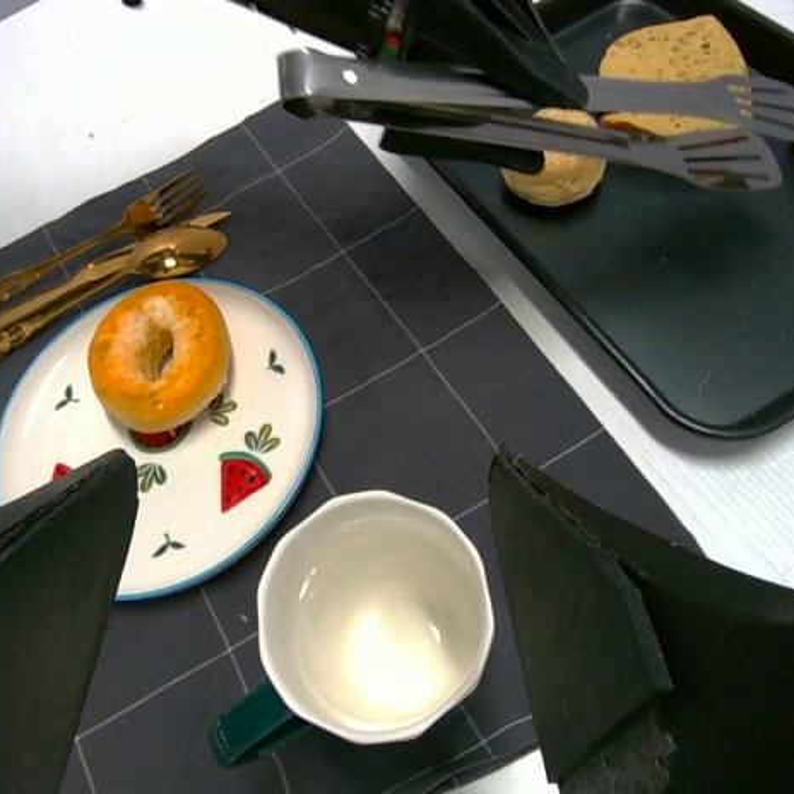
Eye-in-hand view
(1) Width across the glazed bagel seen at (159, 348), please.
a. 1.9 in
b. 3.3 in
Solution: b. 3.3 in
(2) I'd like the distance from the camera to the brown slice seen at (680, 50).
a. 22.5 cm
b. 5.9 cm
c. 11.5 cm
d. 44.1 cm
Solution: d. 44.1 cm
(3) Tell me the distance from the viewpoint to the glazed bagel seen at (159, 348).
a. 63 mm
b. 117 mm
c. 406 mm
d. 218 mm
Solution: c. 406 mm
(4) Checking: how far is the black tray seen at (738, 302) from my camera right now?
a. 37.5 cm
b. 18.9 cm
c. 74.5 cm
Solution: a. 37.5 cm
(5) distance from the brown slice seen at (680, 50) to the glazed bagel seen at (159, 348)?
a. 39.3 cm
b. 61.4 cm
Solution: a. 39.3 cm
